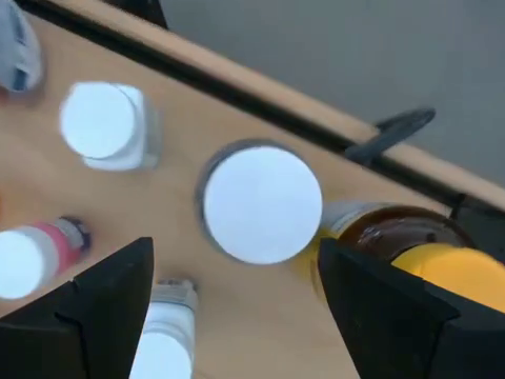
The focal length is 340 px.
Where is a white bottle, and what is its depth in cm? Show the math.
Pixel: (110, 132)
Edges: (110, 83), (110, 170)
Size in the image = 170 - 83 = 87 px
Actual size ≈ 4.9 cm
Depth = focal length × actual size / size in the image = 340 × 4.9 / 87 = 19.1 cm
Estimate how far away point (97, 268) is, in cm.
8.0
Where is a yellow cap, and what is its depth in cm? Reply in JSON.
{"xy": [459, 268], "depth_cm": 12.2}
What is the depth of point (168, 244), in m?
0.264
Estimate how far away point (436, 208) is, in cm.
25.4
